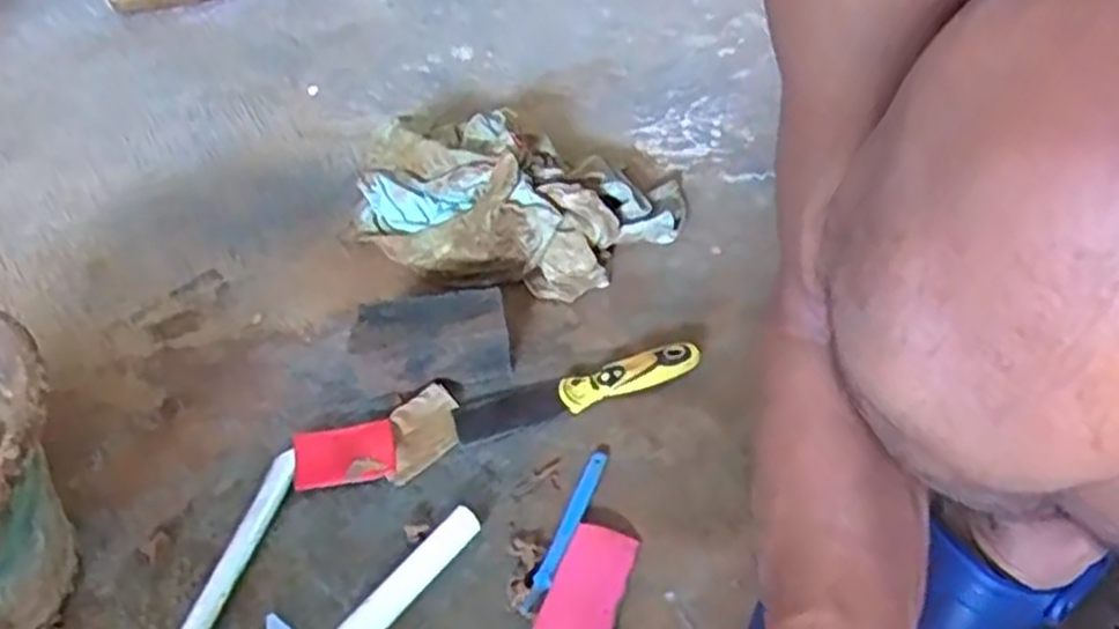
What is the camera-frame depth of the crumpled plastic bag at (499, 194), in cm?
78.4
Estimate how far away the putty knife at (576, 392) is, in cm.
65.9
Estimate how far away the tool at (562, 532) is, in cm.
58.1
